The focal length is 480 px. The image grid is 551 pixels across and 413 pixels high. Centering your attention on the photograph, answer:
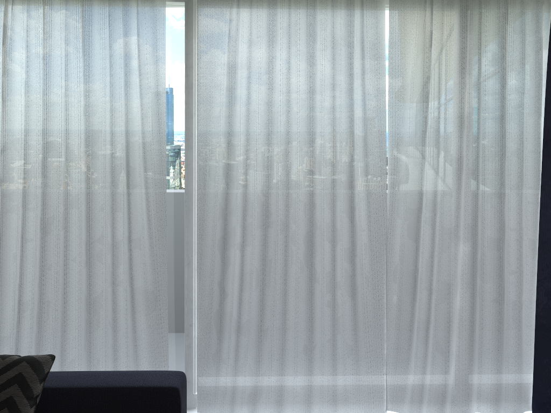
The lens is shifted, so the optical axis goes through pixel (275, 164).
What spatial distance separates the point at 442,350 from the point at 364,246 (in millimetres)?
773

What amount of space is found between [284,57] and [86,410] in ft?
6.76

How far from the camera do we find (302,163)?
2.80 m

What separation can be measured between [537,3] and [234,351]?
8.82ft

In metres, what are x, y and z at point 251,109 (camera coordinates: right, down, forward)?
(-0.14, -0.32, 2.76)

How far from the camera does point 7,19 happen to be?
273cm

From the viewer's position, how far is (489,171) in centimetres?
283

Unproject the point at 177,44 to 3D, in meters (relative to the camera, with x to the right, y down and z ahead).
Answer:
(-0.60, -0.73, 2.89)

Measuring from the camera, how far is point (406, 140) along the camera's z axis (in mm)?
2830

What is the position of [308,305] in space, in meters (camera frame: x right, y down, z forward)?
(0.19, 0.82, 2.76)

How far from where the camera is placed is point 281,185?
279 centimetres

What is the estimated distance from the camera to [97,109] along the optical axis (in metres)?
2.79

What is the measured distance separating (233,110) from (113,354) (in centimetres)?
160

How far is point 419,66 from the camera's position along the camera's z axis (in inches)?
109

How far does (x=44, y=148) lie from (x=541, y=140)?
2.89m

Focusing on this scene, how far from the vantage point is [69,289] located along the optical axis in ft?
9.17

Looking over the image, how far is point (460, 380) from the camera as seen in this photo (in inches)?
112

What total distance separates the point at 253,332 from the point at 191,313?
1.33 ft
